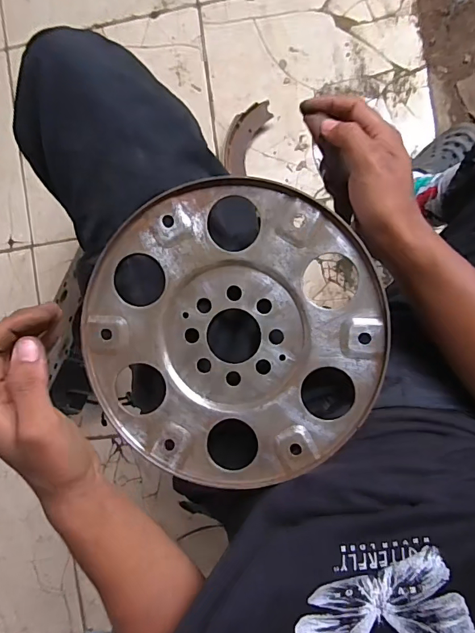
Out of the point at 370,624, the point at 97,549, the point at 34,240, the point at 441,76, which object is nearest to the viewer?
the point at 370,624

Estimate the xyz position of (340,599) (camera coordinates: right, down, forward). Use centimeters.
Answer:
(6.4, 17.7, 24.3)

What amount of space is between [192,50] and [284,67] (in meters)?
0.18

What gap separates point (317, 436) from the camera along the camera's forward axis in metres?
0.36

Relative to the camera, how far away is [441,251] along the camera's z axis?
34.6cm

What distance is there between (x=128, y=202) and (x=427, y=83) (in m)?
0.68

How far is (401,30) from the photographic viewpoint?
2.673 feet

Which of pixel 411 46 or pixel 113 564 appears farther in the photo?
pixel 411 46

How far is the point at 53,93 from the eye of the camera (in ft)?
1.23

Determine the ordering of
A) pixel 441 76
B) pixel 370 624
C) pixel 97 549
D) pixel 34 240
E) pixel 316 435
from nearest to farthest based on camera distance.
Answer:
pixel 370 624 < pixel 97 549 < pixel 316 435 < pixel 441 76 < pixel 34 240

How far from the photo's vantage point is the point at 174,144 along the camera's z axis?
0.40m

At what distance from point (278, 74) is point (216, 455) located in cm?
73.9

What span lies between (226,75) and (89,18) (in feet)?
1.04

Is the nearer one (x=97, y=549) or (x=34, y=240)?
(x=97, y=549)

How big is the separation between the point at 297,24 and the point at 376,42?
0.15m

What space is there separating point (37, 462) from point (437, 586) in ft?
0.88

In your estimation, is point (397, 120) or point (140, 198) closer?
point (140, 198)

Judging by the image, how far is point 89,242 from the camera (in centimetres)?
42.1

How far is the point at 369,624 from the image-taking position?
0.23m

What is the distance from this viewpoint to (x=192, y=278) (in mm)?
392

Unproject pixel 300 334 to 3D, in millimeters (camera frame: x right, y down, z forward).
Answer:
(57, 17, 377)

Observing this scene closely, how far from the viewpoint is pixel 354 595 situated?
9.56 inches

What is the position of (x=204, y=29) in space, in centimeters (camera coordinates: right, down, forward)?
(-6.0, -54.7, 88.9)
